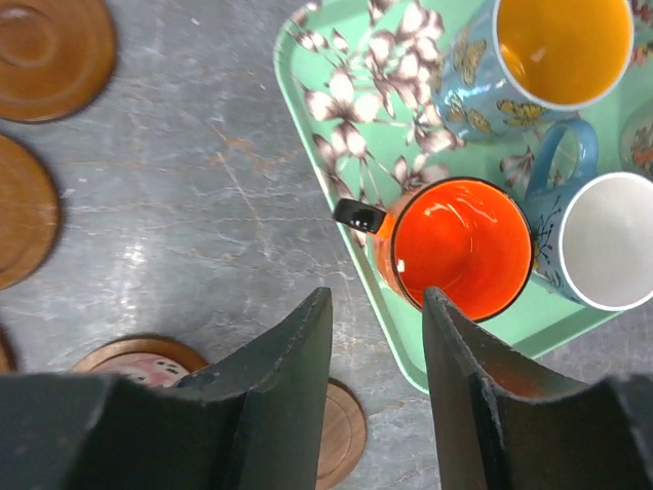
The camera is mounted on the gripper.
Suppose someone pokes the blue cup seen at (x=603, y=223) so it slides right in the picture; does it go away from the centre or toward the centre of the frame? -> Away from the centre
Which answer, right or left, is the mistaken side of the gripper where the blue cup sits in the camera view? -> Left
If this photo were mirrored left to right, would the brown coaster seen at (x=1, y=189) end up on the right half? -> Yes
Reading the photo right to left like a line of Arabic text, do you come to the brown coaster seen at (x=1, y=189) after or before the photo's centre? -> After
